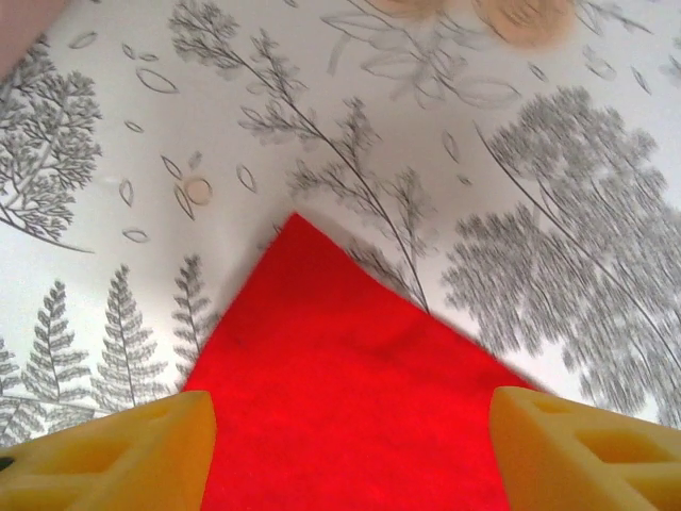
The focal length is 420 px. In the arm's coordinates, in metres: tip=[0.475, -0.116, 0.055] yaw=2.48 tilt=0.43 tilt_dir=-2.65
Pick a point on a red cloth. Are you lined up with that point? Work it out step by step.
Red cloth: at (351, 399)
Spot straight below the gripper: (330, 362)
Error right in the picture ≈ 0.006 m
Error up in the picture ≈ -0.013 m
Picture right, in the arm's axes = (cos(yaw), sin(yaw)) = (cos(2.48), sin(2.48)) = (-0.789, 0.614)
Picture up, in the arm's axes = (-sin(yaw), cos(yaw)) = (-0.614, -0.789)
Move = error right × picture right + error up × picture up = 0.006 × (-0.789, 0.614) + (-0.013) × (-0.614, -0.789) = (0.003, 0.014) m
Target = tip + move = (0.475, -0.116) + (0.003, 0.014) = (0.478, -0.102) m
Distance to move = √(0.003² + 0.014²) = 0.014 m
Lined up (within 0.02 m)? 0.014 < 0.02, so yes
